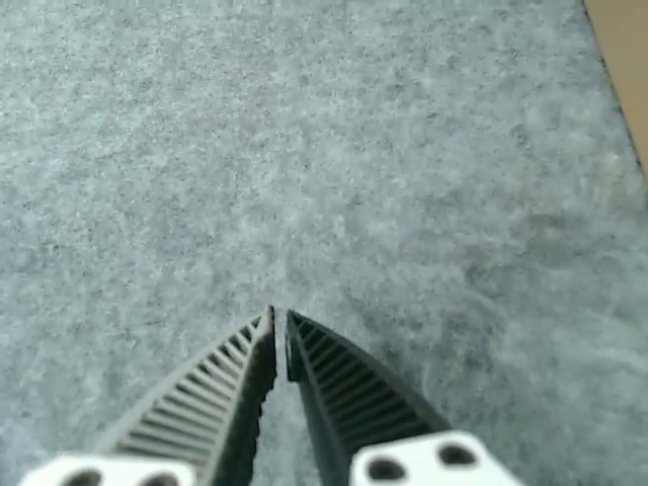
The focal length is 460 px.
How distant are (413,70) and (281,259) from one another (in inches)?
4.62

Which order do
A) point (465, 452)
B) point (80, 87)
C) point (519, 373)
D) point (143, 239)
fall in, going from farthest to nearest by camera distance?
point (80, 87) → point (143, 239) → point (519, 373) → point (465, 452)

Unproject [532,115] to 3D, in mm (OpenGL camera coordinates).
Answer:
(95, 58, -209)

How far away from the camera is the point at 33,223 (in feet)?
0.686

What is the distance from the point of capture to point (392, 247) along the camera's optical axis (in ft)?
0.616

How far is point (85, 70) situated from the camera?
9.78 inches

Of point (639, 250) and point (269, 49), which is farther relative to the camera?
point (269, 49)

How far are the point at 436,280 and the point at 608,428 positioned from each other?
75mm

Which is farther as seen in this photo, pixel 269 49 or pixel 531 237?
pixel 269 49

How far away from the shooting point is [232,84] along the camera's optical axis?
23.4cm

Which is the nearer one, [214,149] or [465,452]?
[465,452]

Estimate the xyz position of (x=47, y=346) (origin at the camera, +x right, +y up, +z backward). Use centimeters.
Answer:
(-11.1, -4.1, -18.4)

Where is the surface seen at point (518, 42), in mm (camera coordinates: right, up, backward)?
(97, 101, -228)

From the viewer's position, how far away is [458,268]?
182mm

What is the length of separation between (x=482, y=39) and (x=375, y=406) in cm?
20.9

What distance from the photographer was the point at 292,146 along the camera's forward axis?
0.214 m

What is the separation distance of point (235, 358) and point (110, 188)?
14.6 cm

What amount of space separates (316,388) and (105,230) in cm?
15.0

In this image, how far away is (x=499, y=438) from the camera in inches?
6.14

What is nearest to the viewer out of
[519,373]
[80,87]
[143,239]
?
[519,373]

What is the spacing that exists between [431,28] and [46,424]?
0.818 ft

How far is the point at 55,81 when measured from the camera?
9.72 inches

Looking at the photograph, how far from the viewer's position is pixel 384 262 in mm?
186
